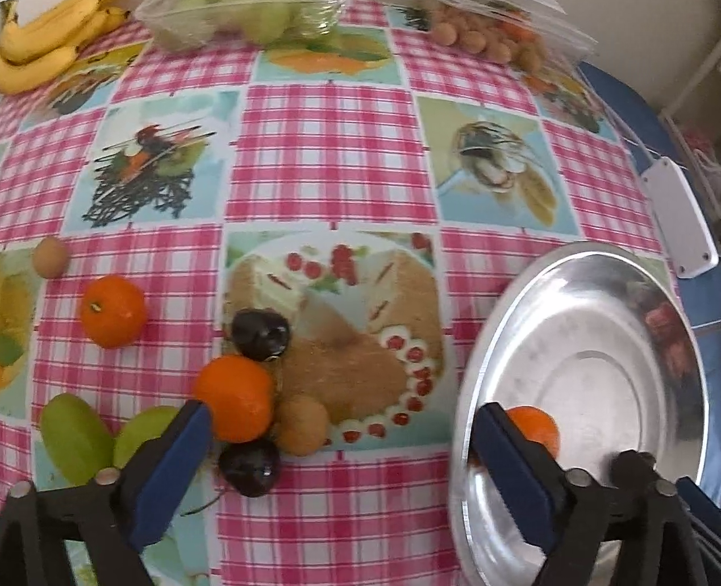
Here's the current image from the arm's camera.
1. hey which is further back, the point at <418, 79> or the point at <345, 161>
The point at <418, 79>.
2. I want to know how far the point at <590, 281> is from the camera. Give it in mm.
191 millimeters.
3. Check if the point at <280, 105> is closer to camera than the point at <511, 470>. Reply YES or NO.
NO.
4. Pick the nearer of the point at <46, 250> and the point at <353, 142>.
The point at <46, 250>.
